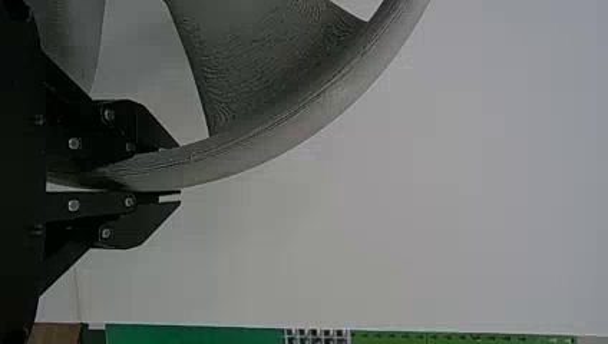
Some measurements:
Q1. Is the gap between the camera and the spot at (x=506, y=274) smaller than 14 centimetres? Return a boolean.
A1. false

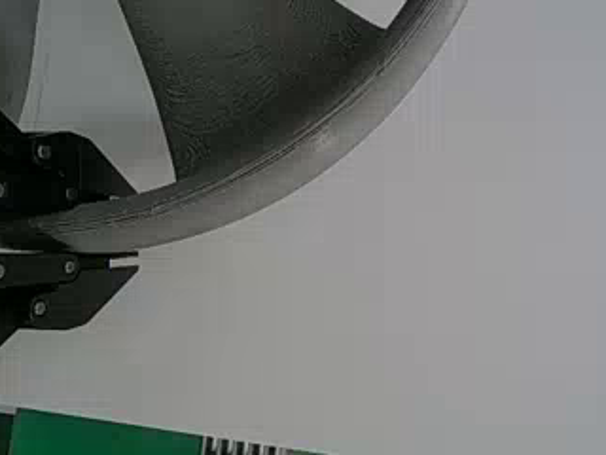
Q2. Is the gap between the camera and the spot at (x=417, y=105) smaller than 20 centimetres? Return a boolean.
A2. false

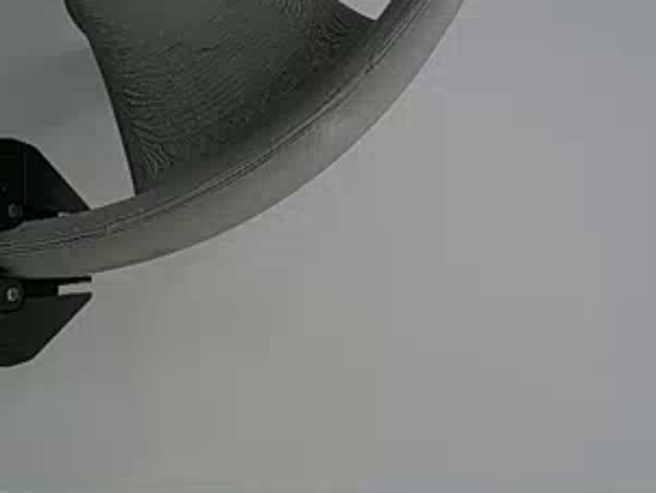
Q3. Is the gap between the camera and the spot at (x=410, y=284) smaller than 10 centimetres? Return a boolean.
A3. false

